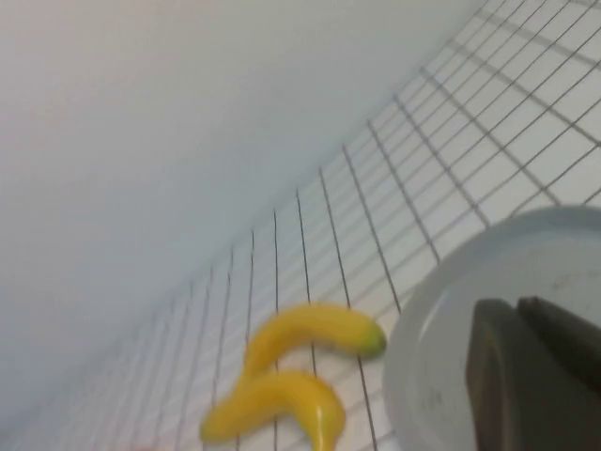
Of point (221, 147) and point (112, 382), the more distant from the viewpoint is point (112, 382).
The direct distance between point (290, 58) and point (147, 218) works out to 31.3 cm.
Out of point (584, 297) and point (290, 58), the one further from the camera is point (290, 58).
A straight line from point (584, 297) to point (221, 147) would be 54.5 cm long.
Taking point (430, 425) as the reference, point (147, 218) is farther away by 47.2 cm.
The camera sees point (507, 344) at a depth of 9.5 cm.
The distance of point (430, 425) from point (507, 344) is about 29.6 cm.
